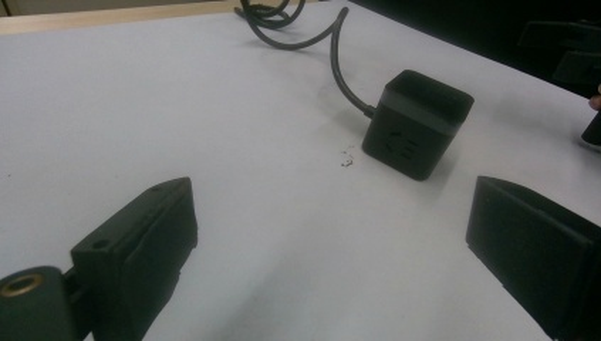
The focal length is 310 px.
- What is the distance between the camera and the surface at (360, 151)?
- 256 mm
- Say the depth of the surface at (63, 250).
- 148 mm
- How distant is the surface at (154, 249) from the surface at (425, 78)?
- 242 mm
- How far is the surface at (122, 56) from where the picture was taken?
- 290 mm
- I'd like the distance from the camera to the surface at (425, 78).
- 247 mm
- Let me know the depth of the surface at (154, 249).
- 65 mm
